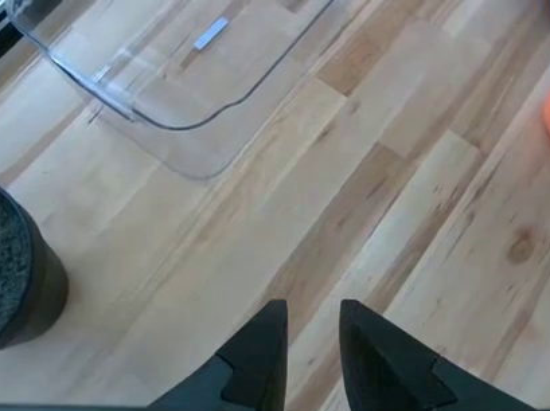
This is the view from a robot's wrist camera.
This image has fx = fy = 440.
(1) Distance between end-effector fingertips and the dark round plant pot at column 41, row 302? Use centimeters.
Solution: 24.4 centimetres
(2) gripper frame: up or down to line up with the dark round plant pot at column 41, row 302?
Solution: down
